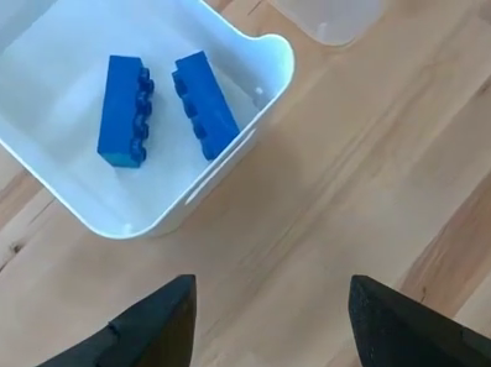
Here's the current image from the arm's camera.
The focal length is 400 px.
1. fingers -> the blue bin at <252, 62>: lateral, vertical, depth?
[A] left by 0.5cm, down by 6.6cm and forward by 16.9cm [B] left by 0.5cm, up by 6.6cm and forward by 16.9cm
B
